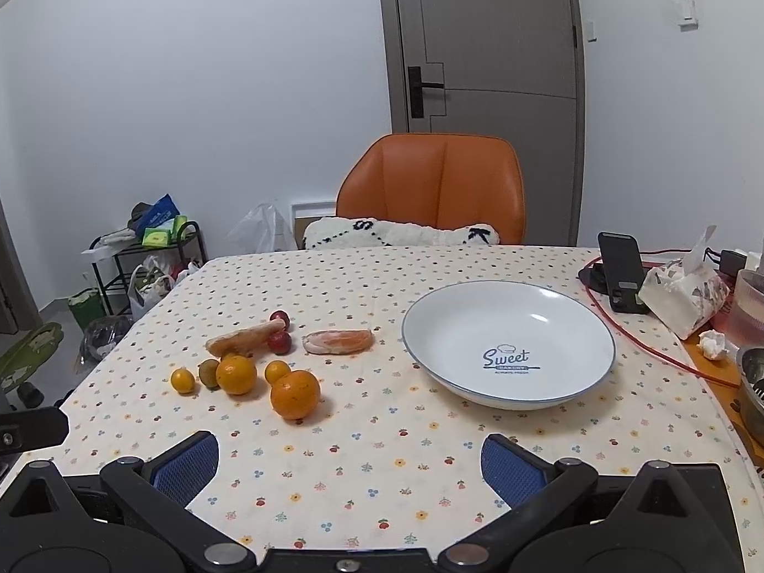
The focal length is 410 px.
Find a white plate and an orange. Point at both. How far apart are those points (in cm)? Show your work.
White plate: pixel (508, 344), depth ≈ 39.8 cm
Orange: pixel (294, 392), depth ≈ 32.9 cm
Difference in the image plane ≈ 20.9 cm
Depth difference = 39.8 - 32.9 = 6.9 cm
Straight-line distance = sqrt(difference in the image plane^2 + depth difference^2) = sqrt(20.9^2 + 6.9^2) = 22.0 cm
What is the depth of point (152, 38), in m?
1.441
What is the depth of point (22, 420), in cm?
14.0
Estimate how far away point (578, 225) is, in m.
1.696
